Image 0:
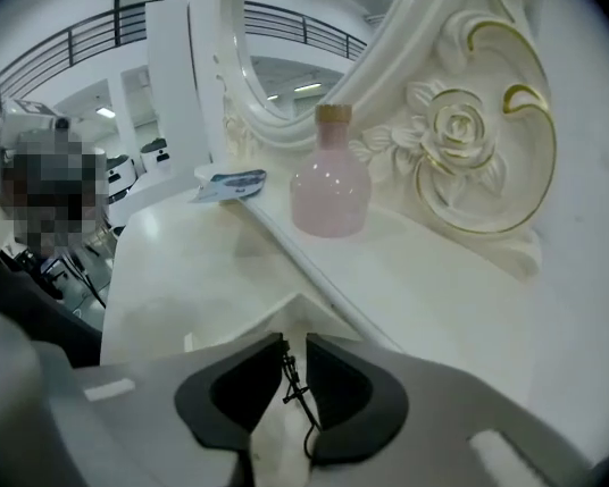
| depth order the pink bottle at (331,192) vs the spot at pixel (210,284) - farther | The spot at pixel (210,284). |
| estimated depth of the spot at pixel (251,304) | 0.20 m. |
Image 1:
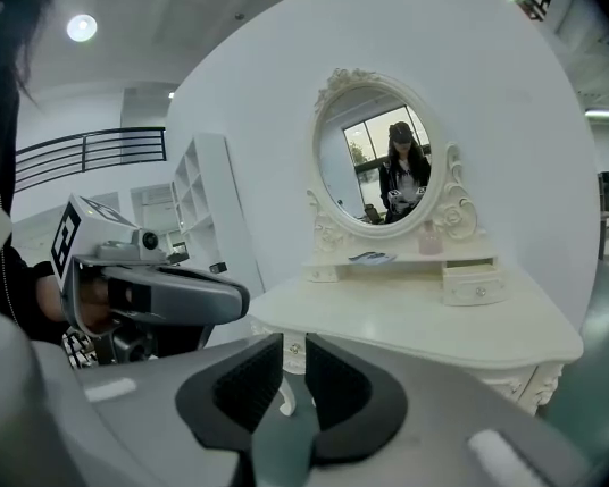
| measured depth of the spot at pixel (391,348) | 0.30 m. |
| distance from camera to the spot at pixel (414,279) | 0.53 m. |
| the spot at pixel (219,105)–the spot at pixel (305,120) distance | 1.04 m. |
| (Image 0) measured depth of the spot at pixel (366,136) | 0.17 m. |
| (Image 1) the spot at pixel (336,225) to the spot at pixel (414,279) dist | 0.38 m. |
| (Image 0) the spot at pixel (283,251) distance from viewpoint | 0.28 m. |
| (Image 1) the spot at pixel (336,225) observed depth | 0.76 m. |
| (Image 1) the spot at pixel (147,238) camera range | 0.13 m. |
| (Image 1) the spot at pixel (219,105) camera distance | 1.16 m. |
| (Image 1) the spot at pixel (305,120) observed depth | 0.73 m. |
